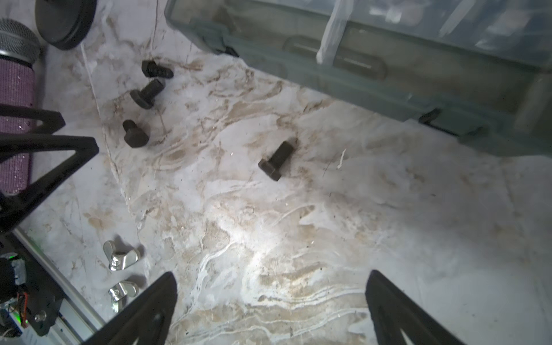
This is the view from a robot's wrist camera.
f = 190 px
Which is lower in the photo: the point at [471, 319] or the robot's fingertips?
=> the point at [471, 319]
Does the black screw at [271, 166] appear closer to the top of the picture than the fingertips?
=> yes
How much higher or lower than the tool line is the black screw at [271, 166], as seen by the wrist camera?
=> up: 15 mm
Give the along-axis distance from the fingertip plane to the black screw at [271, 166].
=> 92 mm
